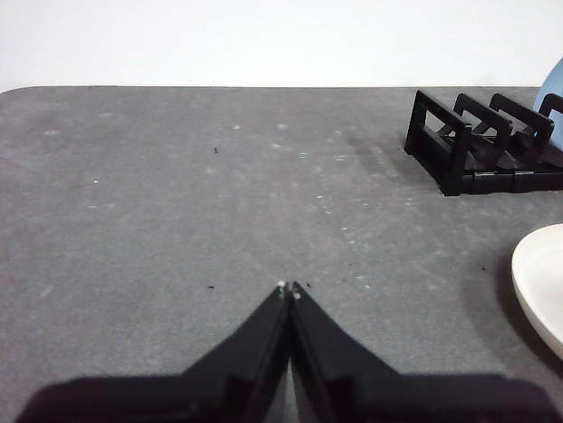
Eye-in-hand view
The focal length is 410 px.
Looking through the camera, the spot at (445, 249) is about 13.9in away.
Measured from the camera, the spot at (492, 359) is 10.2in away.
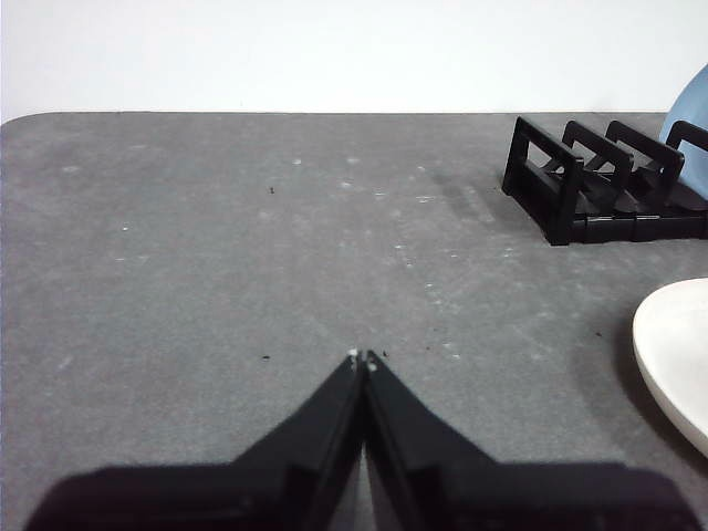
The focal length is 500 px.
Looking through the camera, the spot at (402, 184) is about 20.9in away.
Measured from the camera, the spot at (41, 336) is 12.2in away.
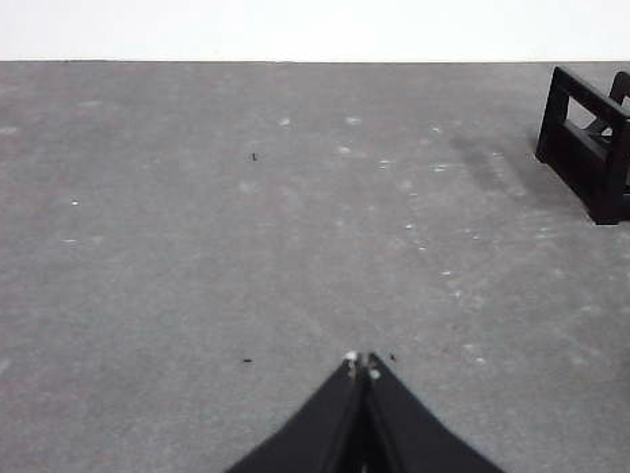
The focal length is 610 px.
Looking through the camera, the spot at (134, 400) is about 11.2in away.
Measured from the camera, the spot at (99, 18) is 27.7in away.
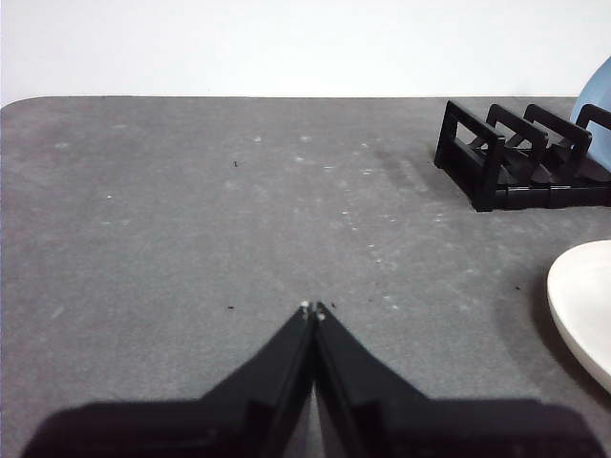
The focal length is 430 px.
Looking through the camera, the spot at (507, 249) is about 15.0in away.
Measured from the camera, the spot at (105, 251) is 13.8in away.
